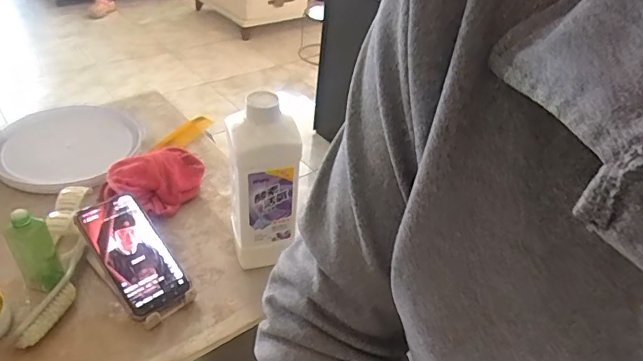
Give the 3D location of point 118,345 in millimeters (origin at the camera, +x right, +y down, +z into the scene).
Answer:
(-229, 187, 536)

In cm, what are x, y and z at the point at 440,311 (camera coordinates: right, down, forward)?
(5.5, 6.0, 21.8)

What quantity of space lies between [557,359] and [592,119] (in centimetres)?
10.7

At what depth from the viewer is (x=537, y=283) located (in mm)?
200

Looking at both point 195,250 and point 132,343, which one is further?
point 195,250

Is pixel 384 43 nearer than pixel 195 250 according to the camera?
Yes

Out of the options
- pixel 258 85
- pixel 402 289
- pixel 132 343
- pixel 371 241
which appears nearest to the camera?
pixel 402 289

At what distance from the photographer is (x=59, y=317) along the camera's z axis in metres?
0.542

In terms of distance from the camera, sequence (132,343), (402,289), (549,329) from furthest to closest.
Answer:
1. (132,343)
2. (402,289)
3. (549,329)

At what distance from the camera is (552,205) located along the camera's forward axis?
0.643ft

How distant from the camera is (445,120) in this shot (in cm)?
20.0

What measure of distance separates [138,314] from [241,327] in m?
0.119

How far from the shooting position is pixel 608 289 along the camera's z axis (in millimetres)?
188

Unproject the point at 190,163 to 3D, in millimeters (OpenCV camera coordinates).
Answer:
(-207, -27, 748)

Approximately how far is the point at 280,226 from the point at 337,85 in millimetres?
1681

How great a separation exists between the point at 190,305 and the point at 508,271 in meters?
0.463

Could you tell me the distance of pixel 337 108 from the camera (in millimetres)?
2245

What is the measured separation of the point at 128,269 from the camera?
57.1 centimetres

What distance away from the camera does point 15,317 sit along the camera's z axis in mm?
559

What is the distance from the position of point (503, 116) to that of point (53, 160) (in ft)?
2.610

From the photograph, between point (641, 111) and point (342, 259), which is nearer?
point (641, 111)

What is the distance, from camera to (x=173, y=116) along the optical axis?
0.908 m

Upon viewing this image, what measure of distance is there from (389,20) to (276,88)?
2572mm
